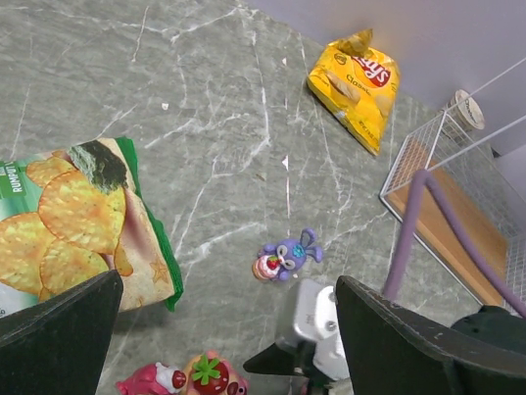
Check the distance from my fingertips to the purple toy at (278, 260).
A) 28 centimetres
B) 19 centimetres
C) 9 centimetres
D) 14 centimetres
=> A) 28 centimetres
